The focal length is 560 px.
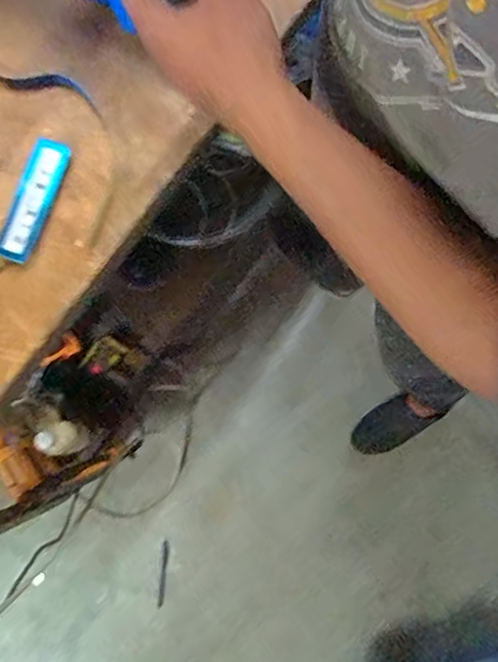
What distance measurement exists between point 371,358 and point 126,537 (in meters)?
0.665

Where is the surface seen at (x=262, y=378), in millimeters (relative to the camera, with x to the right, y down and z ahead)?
(32, 110, 1294)

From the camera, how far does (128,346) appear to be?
3.555ft

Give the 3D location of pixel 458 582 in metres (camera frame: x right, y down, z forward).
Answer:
(0.426, 0.514, 1.149)

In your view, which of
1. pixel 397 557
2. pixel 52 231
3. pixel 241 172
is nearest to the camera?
pixel 52 231

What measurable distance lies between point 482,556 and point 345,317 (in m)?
0.572

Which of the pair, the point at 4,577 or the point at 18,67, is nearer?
the point at 18,67

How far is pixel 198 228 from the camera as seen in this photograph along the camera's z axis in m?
1.081

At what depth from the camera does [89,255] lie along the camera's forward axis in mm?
529

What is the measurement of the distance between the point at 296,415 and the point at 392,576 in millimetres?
385

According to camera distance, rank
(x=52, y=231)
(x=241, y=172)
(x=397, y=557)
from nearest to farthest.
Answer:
(x=52, y=231) → (x=241, y=172) → (x=397, y=557)

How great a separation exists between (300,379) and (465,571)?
1.704 ft

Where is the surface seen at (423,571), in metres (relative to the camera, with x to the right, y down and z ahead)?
(0.360, 0.499, 1.167)

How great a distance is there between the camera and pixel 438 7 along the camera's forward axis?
10.66 inches

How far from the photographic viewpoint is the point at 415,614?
1145 mm

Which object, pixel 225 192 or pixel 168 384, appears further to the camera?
pixel 168 384

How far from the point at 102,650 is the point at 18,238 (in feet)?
3.307

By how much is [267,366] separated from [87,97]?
830mm

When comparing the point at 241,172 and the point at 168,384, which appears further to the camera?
the point at 168,384

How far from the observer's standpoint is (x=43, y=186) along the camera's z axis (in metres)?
0.529

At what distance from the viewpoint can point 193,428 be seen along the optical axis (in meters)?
1.266

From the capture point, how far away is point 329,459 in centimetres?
124.1

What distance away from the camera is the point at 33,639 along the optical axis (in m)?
1.179
